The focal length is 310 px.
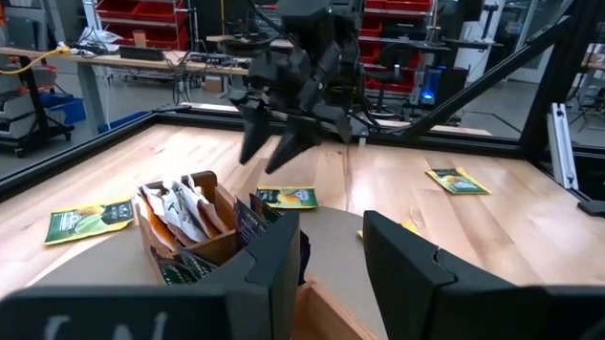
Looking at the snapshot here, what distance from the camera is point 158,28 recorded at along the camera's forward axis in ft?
12.658

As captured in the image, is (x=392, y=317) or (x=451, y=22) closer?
(x=392, y=317)

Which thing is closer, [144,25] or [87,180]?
[87,180]

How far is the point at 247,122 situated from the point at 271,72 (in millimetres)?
89

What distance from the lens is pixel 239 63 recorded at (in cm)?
190.4

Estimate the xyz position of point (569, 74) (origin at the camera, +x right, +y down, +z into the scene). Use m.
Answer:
(0.434, -0.156, 0.497)

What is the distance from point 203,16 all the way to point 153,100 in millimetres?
1430

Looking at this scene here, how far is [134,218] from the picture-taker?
1.097ft

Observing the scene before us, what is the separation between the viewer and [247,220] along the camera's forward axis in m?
0.213

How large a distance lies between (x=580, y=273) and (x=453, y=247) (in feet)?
0.385

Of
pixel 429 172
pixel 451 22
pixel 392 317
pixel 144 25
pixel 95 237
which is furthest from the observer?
pixel 144 25

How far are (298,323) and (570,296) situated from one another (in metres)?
0.199

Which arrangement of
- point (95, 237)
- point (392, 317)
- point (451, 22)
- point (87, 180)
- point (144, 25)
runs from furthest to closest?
point (144, 25) → point (451, 22) → point (87, 180) → point (95, 237) → point (392, 317)

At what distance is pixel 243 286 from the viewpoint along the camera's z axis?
0.190ft

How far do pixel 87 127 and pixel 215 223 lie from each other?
3.217 m

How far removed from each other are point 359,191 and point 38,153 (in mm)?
2822

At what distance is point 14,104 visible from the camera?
7.294ft

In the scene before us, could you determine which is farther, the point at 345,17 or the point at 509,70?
the point at 509,70

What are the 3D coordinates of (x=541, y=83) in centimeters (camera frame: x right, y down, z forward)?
(41.0, -14.8, 52.4)

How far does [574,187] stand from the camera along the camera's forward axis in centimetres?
46.5

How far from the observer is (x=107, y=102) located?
10.759ft

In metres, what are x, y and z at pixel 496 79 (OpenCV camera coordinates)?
(0.329, -0.153, 0.519)

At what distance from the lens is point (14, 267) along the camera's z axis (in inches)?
10.27
